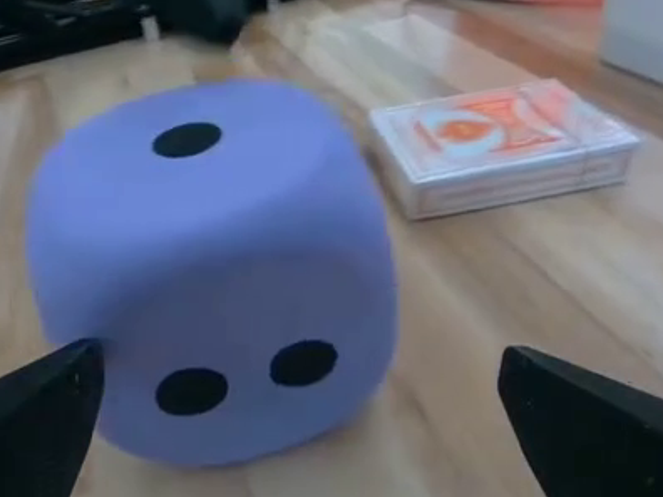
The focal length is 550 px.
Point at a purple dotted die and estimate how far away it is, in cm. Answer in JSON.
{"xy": [210, 243], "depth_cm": 10.3}
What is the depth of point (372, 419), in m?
0.16
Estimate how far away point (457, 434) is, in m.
0.15
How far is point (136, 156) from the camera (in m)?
0.12
